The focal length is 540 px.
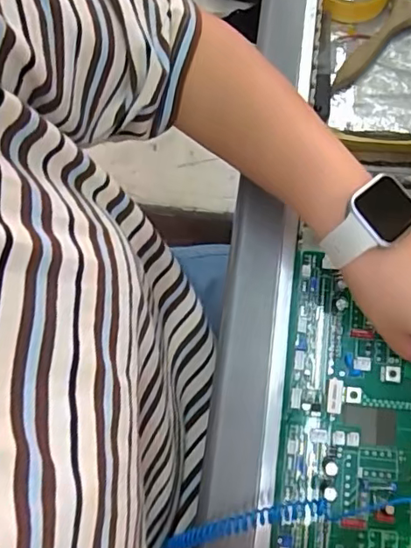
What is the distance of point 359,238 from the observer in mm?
294

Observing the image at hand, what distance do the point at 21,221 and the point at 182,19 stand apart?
174mm

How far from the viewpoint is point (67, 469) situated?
25.5 centimetres

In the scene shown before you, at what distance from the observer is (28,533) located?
0.236 metres

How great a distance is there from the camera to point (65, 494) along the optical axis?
0.251 metres

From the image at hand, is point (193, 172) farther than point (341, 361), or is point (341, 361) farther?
point (193, 172)

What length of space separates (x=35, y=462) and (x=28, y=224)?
0.331 ft

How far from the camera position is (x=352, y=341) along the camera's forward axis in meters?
0.386

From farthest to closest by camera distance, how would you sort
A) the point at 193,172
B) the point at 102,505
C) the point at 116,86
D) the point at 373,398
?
1. the point at 193,172
2. the point at 373,398
3. the point at 116,86
4. the point at 102,505

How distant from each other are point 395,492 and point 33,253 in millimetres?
273

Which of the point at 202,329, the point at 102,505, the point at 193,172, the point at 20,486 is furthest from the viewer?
the point at 193,172

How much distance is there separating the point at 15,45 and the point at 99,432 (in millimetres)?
186

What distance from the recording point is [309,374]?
38.4 centimetres

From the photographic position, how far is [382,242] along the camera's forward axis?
0.290 meters

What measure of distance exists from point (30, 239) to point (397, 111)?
38.9cm

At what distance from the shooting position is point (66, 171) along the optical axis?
0.304m

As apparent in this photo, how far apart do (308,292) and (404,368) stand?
86 millimetres

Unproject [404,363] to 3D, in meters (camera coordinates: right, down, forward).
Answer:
(0.141, 0.063, 0.375)

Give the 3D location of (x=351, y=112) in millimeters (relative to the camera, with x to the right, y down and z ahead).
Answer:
(145, -161, 511)

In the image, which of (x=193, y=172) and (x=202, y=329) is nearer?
(x=202, y=329)

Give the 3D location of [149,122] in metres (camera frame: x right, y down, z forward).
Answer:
(-0.036, -0.102, 0.367)

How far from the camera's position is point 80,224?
0.288 m

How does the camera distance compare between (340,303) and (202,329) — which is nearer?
(340,303)
